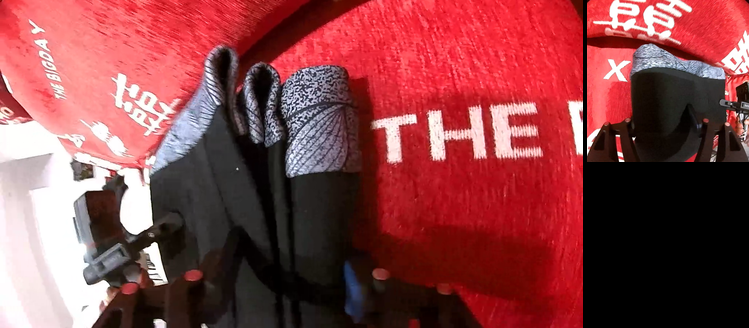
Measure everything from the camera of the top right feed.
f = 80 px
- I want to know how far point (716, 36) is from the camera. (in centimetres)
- 14.8 cm
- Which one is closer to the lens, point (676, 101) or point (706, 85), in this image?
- point (676, 101)
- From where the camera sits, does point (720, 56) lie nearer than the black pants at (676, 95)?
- no
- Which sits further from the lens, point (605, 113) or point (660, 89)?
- point (605, 113)
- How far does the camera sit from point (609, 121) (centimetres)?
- 11.1 cm
